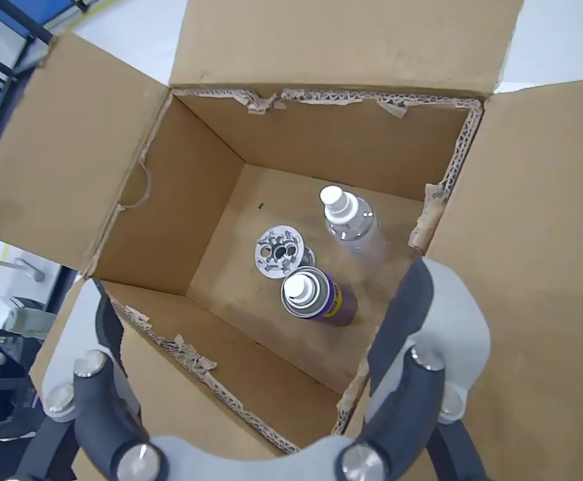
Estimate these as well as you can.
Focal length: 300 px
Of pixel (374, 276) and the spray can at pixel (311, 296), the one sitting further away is pixel (374, 276).
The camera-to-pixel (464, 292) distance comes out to 8.6 centimeters.
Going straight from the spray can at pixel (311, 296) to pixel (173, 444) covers 18.4 centimeters.
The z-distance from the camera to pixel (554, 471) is 10.0 centimeters.
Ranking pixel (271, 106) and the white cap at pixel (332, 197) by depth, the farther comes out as pixel (271, 106).
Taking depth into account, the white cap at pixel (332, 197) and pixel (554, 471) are 16.9 centimeters apart.
